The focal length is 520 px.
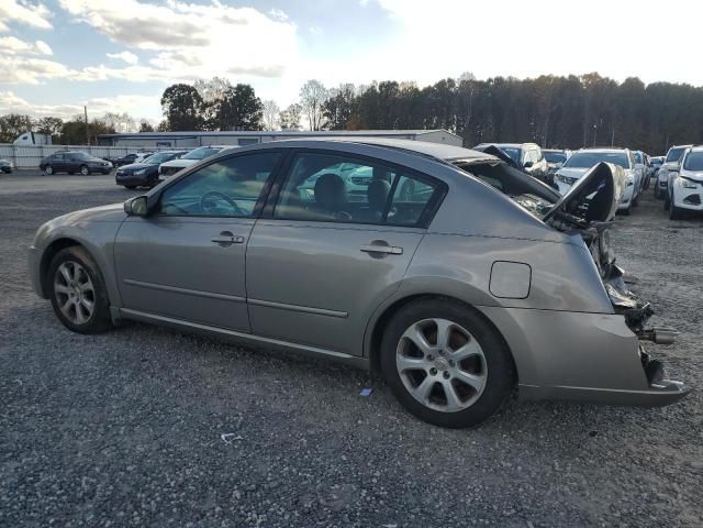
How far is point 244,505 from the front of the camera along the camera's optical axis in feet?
7.66

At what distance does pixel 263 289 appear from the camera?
340 cm

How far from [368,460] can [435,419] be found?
498 millimetres

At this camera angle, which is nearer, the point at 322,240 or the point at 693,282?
the point at 322,240

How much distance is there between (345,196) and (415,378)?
119 cm

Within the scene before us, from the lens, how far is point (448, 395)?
9.61 feet

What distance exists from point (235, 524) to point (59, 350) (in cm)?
256

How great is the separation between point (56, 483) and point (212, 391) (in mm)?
1095

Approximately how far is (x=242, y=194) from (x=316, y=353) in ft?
4.00

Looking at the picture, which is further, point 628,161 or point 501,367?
point 628,161

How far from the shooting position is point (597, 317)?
2.60 m

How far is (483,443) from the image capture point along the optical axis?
2852mm

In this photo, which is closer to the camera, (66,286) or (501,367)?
(501,367)

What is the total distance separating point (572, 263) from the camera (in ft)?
8.66

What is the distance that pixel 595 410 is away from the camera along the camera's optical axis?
3.21 metres

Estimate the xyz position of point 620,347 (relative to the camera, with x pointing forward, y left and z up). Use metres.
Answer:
(2.60, -1.33, -0.41)

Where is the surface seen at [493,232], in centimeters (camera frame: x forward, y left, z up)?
(278, -76, 17)

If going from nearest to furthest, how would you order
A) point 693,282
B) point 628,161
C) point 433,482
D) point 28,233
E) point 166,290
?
point 433,482 < point 166,290 < point 693,282 < point 28,233 < point 628,161

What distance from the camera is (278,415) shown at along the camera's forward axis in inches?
123

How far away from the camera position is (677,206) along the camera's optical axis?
12609 millimetres

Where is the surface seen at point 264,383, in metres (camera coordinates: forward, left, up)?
(3.54, 0.59, -0.81)

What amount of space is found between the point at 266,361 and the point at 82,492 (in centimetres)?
164

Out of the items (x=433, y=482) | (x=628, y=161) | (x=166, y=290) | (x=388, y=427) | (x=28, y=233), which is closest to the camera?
(x=433, y=482)
